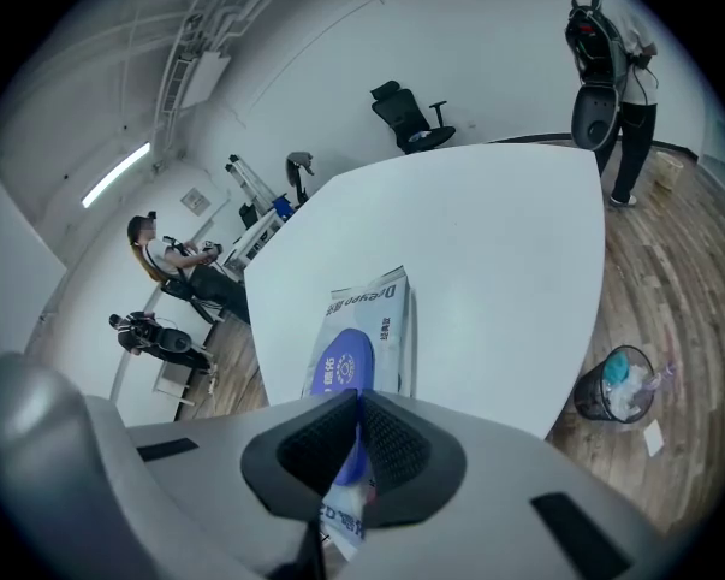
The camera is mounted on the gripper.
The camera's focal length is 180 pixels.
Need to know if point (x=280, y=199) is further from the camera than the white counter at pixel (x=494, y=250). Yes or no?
Yes
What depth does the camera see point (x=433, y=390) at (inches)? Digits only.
4.9
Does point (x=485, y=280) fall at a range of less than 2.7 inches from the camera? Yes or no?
No
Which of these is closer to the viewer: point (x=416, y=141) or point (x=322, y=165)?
point (x=416, y=141)
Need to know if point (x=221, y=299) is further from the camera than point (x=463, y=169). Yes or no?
Yes
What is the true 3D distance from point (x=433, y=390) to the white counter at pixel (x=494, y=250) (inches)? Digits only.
5.9
